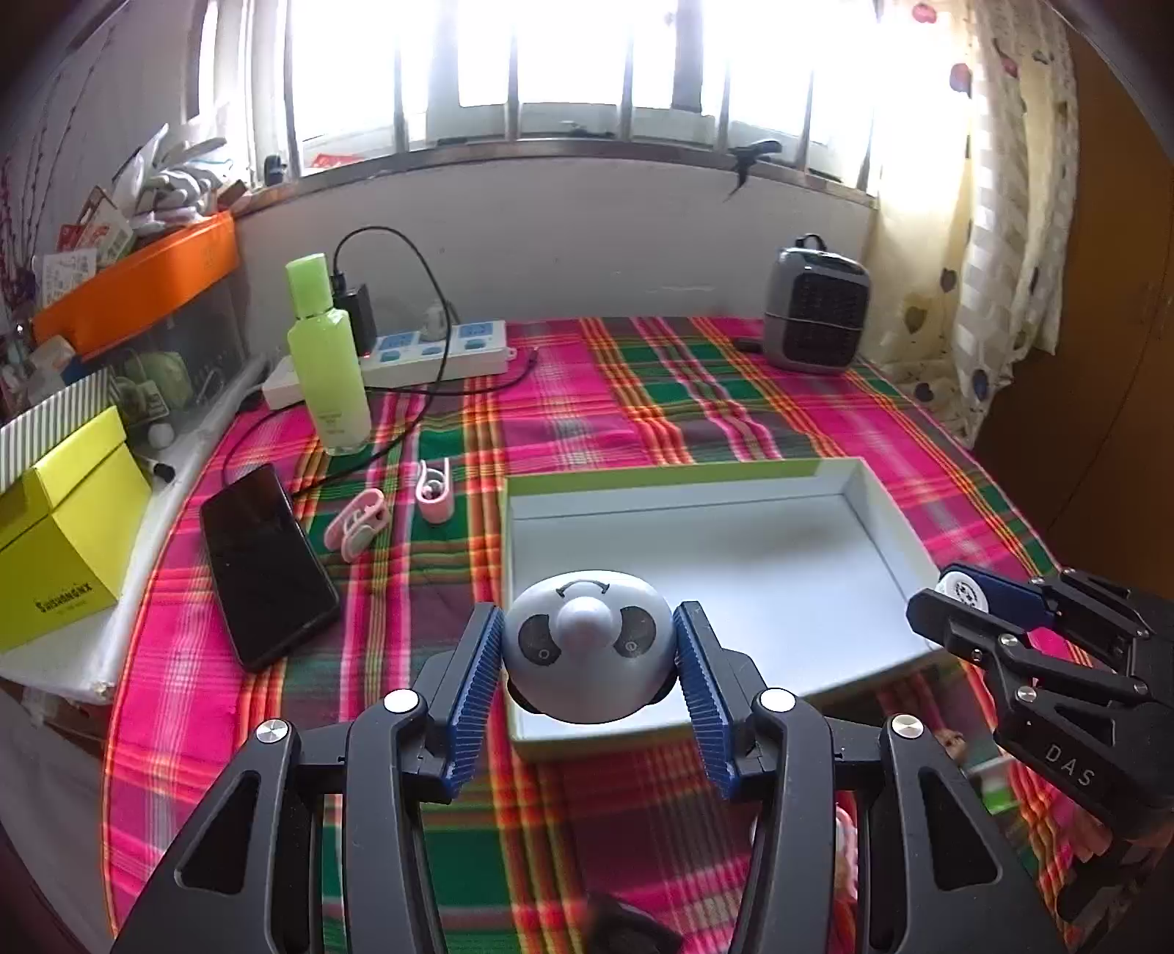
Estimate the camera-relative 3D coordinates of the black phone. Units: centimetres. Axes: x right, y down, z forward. (-20.2, 3.7, 22.9)
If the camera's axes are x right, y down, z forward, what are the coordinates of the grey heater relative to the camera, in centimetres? (22.7, -19.0, 38.5)
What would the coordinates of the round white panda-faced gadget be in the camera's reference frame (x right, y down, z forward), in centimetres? (0.0, 3.4, 10.1)
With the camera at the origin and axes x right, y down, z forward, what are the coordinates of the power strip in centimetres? (-16.7, -13.9, 39.0)
